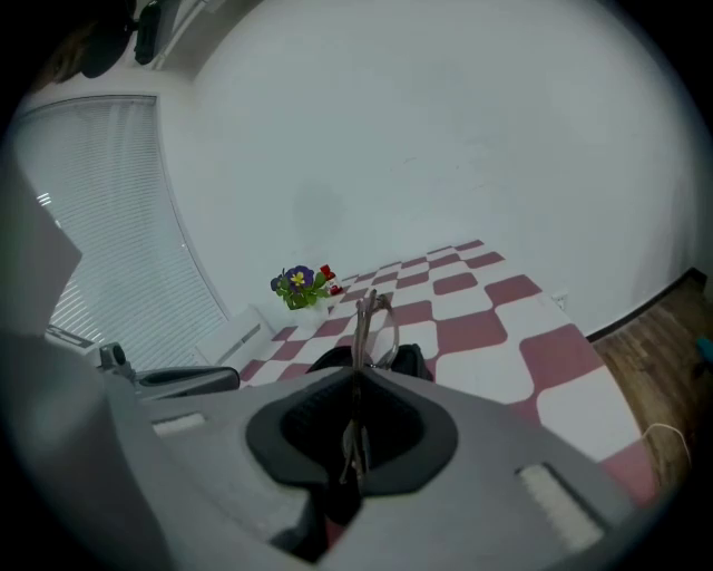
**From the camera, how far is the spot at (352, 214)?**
Maybe 575 mm.

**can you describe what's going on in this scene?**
a gray gripper is in the foreground, seen through a fisheye lens, with a thin metallic item between its jaws. behind it is a table with a wavy red and white checkered pattern and a small pot of colorful flowers. there's a plain white wall at the back, a window with blinds on the left and wood-look flooring on the right.

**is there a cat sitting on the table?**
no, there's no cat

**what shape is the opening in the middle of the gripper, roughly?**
roughly a hexagon

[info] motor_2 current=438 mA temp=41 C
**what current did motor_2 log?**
438 mA

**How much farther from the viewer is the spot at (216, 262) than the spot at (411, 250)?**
My estimate is 114 mm.

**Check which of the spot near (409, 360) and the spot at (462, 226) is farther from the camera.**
My answer is the spot at (462, 226).

